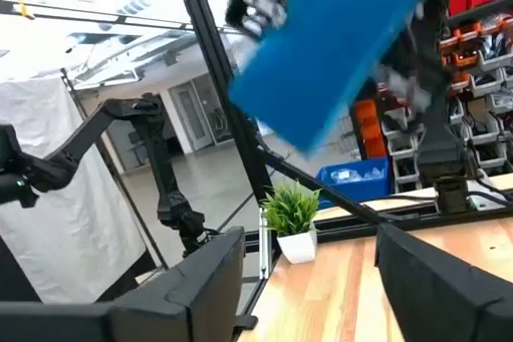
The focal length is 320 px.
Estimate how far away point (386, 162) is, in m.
2.39
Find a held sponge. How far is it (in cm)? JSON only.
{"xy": [325, 60], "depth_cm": 16.4}
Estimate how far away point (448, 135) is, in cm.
55.5
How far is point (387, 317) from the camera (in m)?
0.45
